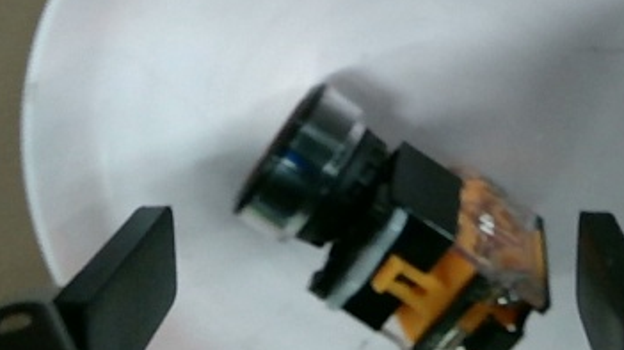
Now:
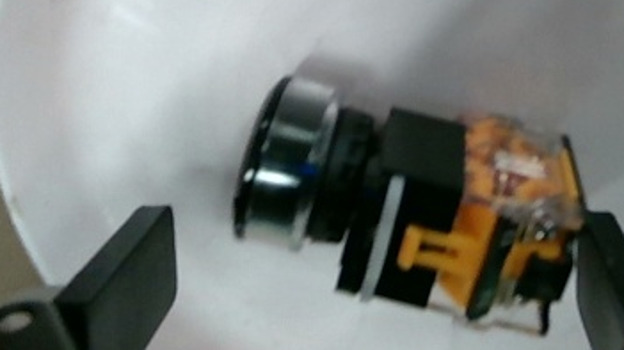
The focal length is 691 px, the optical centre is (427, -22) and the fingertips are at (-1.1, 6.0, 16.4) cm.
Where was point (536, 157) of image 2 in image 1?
[512, 228]
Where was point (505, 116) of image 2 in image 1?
[494, 182]
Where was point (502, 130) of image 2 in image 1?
[488, 194]
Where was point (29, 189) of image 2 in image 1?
[51, 81]
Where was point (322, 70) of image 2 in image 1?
[352, 86]
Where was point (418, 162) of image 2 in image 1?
[420, 201]
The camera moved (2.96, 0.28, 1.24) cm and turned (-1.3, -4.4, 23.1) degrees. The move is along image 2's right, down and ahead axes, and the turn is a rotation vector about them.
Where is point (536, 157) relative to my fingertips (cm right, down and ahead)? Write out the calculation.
Match in image 1: (512, 228)
Lens distortion: small
Corrected for the turn = (512, 228) rotated by (1.3, 4.4, -23.1) degrees = (654, 151)
Disparity in x = 654 - 536 = 118 px
Pixels from centre = 654 - 427 = 227 px
Depth = (focal length × move right - pixels from centre × move ahead) / disparity = (691 × 2.96 - 227 × 1.24) / 118 = (2045.36 - 281.48) / 118 = 1763.88 / 118 = 14.9 cm
Right of the camera = (x - centre x) × depth / focal length = (536 - 427) × 14.9 / 691 = 2.4 cm
Down from the camera = (y - centre y) × depth / focal length = (157 - (-22)) × 14.9 / 691 = 3.9 cm
From the fingertips = (right, down, depth) - fingertips = (2.4, 3.9, 14.9) - (-1.1, 6.0, 16.4) = (3.5, -2.1, -1.5) cm
Would closing now pinch that exact spot? no
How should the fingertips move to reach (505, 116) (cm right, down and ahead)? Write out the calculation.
Match in image 1: (494, 182)
Lens distortion: small
Corrected for the turn = (494, 182) rotated by (1.3, 4.4, -23.1) degrees = (619, 115)
Disparity in x = 619 - 505 = 114 px
Pixels from centre = 619 - 427 = 192 px
Depth = (focal length × move right - pixels from centre × move ahead) / disparity = (691 × 2.96 - 192 × 1.24) / 114 = (2045.36 - 238.08) / 114 = 1807.28 / 114 = 15.9 cm
Right of the camera = (x - centre x) × depth / focal length = (505 - 427) × 15.9 / 691 = 1.8 cm
Down from the camera = (y - centre y) × depth / focal length = (116 - (-22)) × 15.9 / 691 = 3.2 cm
From the fingertips = (right, down, depth) - fingertips = (1.8, 3.2, 15.9) - (-1.1, 6.0, 16.4) = (2.9, -2.8, -0.5) cm
Would closing now pinch that exact spot? no
